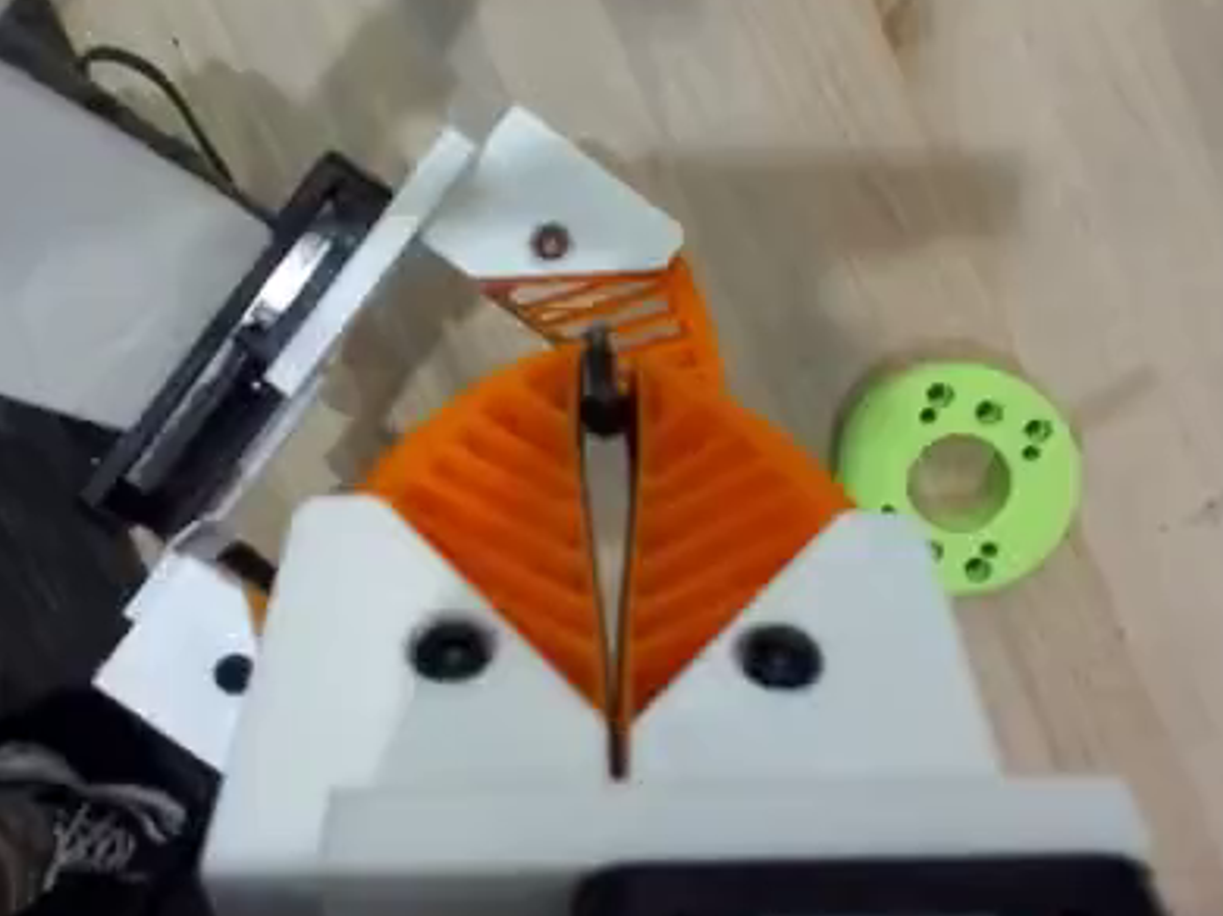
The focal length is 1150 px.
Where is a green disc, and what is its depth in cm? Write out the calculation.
Pixel: (932, 403)
Edge pixels: (879, 381), (1053, 549)
Size in pixels = √((1053 - 879)² + (549 - 381)²) = 242 px
True size ≈ 9.0 cm
Distance = focal length × true size / size in pixels = 1150 × 9.0 / 242 = 42.8 cm
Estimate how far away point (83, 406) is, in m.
0.24
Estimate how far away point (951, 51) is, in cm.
42.3
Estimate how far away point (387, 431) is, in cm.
46.4
